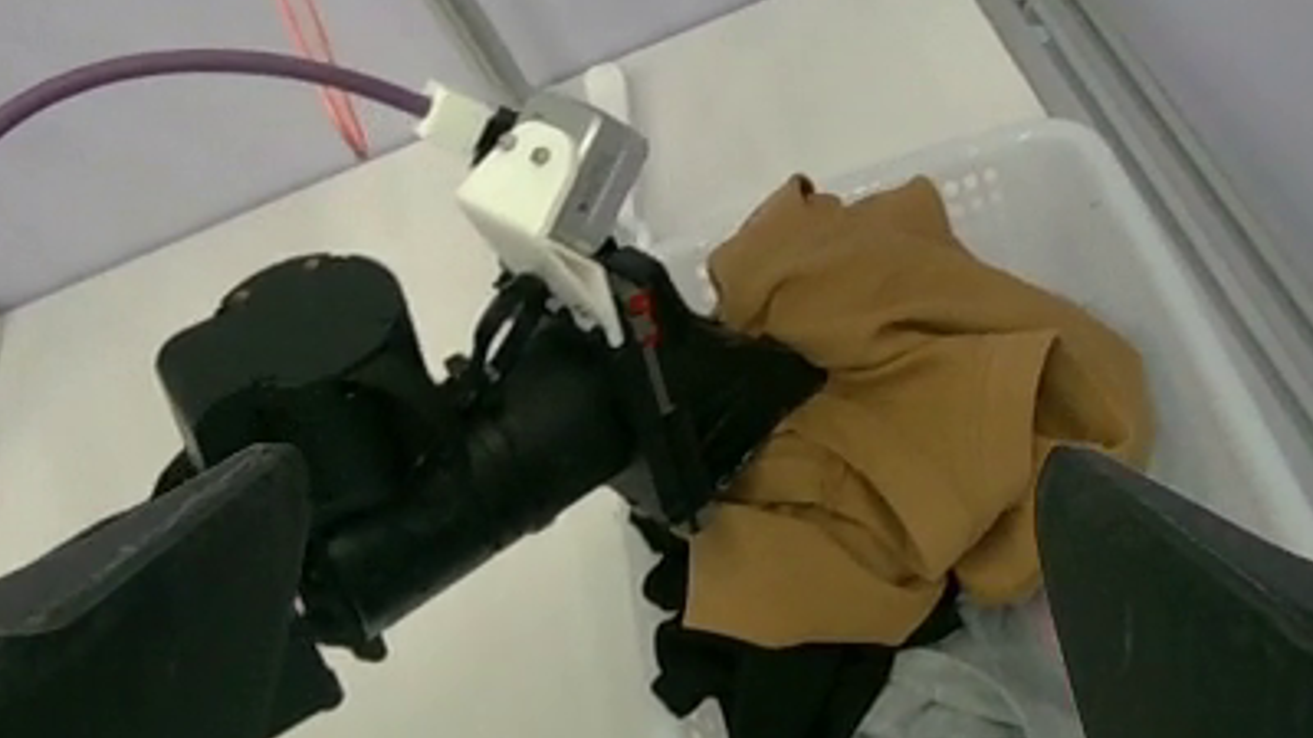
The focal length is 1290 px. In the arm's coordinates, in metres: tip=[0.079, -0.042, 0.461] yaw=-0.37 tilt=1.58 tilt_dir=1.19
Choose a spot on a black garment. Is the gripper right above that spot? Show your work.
Black garment: at (796, 703)
Spot straight below the gripper: below the picture
Offset right in the picture ≈ -0.071 m
Offset up in the picture ≈ 0.124 m
Picture right, in the arm's axes = (cos(yaw), sin(yaw)) = (cos(-0.37), sin(-0.37)) = (0.932, -0.362)
Picture up, in the arm's axes = (-sin(yaw), cos(yaw)) = (0.362, 0.932)
Move = offset right × picture right + offset up × picture up = -0.071 × (0.932, -0.362) + 0.124 × (0.362, 0.932) = (-0.021, 0.141) m
Goal = tip + move = (0.079, -0.042) + (-0.021, 0.141) = (0.058, 0.099) m
Length of the move = √((-0.021)² + 0.141²) = 0.143 m
Lined up (within 0.02 m)? 0.143 ≥ 0.02, so no
